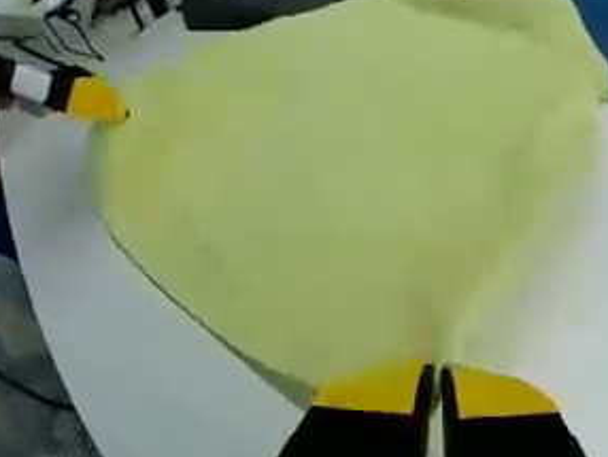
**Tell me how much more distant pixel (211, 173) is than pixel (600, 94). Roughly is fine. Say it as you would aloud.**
seven centimetres

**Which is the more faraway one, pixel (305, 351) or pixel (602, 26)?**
pixel (602, 26)

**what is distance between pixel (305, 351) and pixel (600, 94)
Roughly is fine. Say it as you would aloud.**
twenty-four centimetres

